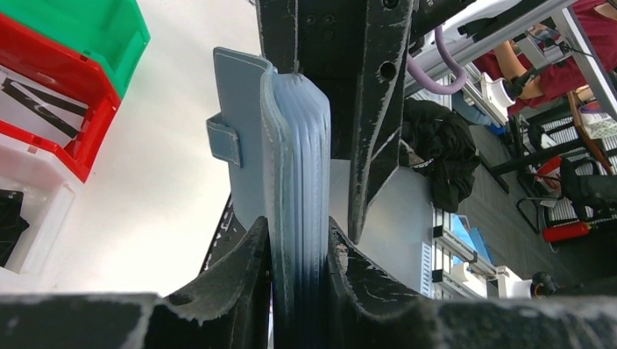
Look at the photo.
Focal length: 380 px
Operator: Of the surface at (343, 13) and the surface at (584, 146), which one is farther from the camera?
Robot: The surface at (584, 146)
Operator: I'd like to know which is nearer the camera: the surface at (531, 31) or the surface at (374, 127).
Robot: The surface at (374, 127)
Operator: From where this photo was taken, how far away is the surface at (490, 185)? No need to be exact.
Robot: 352 centimeters
